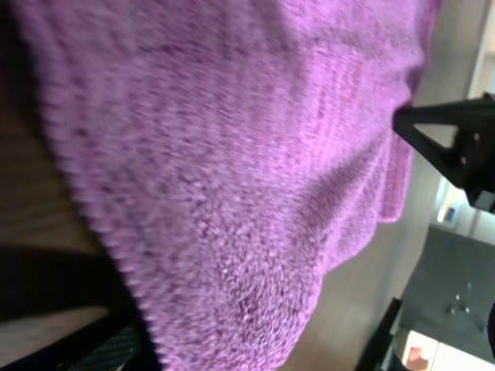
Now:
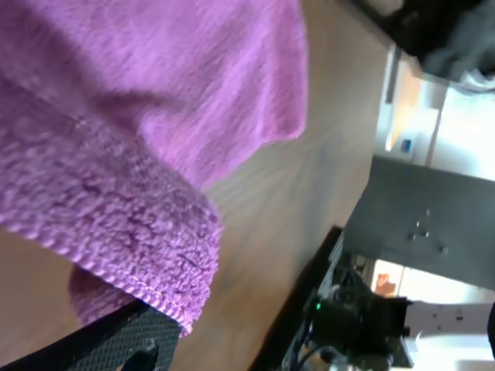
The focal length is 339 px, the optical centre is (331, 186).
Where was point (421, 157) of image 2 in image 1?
[465, 227]
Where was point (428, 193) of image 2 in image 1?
[470, 265]
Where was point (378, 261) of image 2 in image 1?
[411, 332]
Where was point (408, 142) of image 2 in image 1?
[452, 211]
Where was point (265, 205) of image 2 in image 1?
[361, 279]
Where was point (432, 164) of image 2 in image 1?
[475, 235]
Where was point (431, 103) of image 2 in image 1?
hidden
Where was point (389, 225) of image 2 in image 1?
[427, 294]
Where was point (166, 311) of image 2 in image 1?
on the gripper
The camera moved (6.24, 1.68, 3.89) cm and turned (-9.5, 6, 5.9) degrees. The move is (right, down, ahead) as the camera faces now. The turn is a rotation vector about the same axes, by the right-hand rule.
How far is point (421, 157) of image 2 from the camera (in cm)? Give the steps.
Same point in image 1: (465, 227)
Lens distortion: small
With the camera's turn undone = (465, 227) rotated by (9.5, -6, -5.9) degrees = (426, 159)
Shift in x = 426 - 421 = 5 px, too small to triangulate
Depth ~ 358.9 cm
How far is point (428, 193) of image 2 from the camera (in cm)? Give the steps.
Same point in image 1: (470, 265)
Lens distortion: small
With the camera's turn undone = (470, 265) rotated by (9.5, -6, -5.9) degrees = (432, 194)
Shift in x = 432 - 428 = 4 px, too small to triangulate
Depth ~ 345.8 cm
